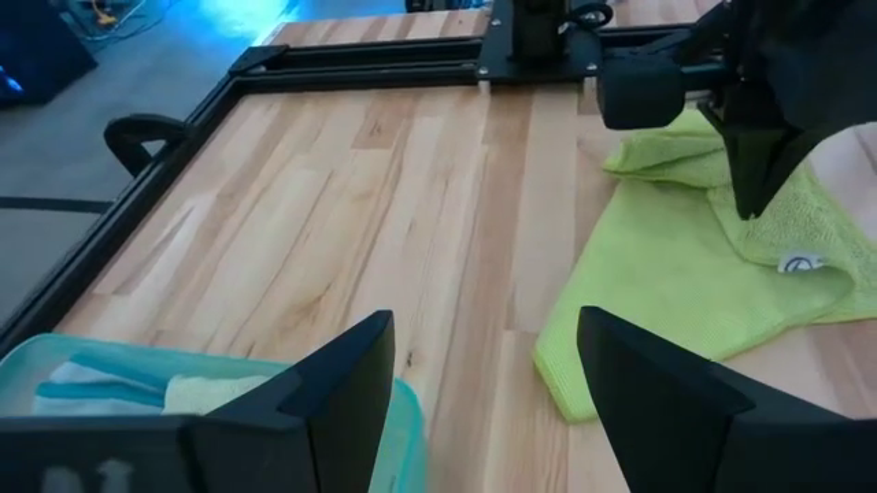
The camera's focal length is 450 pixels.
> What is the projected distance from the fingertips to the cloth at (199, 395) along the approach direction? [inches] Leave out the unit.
3.7
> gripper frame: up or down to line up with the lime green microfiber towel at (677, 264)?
down
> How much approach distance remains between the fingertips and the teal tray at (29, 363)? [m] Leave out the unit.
0.132
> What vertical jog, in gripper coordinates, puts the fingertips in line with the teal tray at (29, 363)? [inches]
4.0 down
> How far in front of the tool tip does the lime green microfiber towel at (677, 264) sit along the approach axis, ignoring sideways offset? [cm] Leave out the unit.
18.8
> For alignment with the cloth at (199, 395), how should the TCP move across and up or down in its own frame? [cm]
13.7 to the left, then 9.4 down
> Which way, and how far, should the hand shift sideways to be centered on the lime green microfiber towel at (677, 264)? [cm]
15.2 to the right
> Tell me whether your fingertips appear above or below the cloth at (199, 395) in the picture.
Above
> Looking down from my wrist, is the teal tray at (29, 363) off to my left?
Yes
